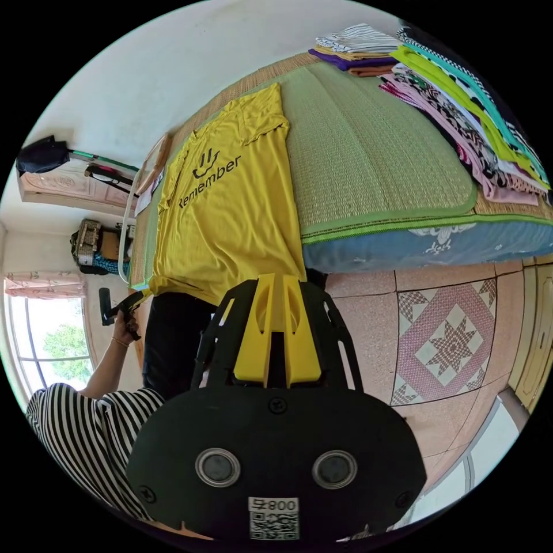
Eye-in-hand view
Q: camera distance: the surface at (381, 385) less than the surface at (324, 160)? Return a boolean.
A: False
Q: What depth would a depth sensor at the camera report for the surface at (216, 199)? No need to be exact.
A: Roughly 48 cm.
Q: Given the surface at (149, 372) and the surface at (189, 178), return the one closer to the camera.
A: The surface at (149, 372).
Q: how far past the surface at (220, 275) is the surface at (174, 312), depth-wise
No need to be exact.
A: Roughly 11 cm.
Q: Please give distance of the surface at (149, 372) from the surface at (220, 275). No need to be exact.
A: Roughly 54 cm.
